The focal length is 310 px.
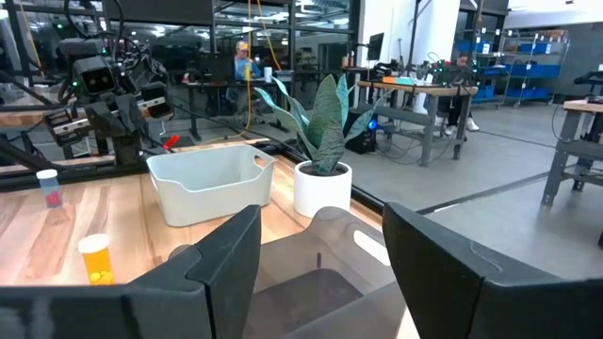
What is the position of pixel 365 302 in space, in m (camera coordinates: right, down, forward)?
(0.048, 0.098, 0.222)

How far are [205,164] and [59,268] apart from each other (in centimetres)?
28.0

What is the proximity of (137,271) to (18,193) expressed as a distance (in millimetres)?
401

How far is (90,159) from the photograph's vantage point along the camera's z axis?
0.74 metres

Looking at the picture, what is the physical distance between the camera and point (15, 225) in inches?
18.29

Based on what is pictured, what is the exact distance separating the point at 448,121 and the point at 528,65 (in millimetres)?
3083

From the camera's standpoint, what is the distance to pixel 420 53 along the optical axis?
4.17 m

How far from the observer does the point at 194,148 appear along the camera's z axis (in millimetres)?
854

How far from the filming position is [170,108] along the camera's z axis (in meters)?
0.56

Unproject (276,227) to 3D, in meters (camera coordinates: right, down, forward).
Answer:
(-0.034, 0.092, 0.473)

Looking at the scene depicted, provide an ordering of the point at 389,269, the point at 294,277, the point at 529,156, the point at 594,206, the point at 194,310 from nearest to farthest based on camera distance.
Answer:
the point at 194,310 → the point at 389,269 → the point at 294,277 → the point at 594,206 → the point at 529,156

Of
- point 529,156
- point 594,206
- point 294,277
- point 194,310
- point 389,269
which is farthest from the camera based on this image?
point 529,156

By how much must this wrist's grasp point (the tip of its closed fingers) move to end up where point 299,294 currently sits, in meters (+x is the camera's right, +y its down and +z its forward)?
(-0.010, 0.121, 0.228)

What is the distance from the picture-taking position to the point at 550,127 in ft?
15.71

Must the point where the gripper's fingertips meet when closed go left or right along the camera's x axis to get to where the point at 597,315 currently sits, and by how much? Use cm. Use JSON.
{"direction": "right", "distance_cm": 2.8}

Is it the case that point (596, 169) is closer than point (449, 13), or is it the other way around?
point (596, 169)

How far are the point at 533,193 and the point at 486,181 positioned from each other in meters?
0.39

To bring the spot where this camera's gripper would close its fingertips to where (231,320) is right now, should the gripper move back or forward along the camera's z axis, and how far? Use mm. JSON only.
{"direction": "back", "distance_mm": 37}

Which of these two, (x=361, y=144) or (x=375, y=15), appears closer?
(x=361, y=144)

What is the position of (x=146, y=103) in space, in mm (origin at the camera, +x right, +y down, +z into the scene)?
(-265, -113, 532)

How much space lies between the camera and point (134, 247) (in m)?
0.42

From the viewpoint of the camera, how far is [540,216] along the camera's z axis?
7.745 ft

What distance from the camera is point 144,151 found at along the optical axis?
699mm

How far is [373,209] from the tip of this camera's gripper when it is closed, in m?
0.43

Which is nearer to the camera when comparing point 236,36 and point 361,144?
point 361,144

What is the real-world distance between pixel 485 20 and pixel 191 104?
512.1 cm
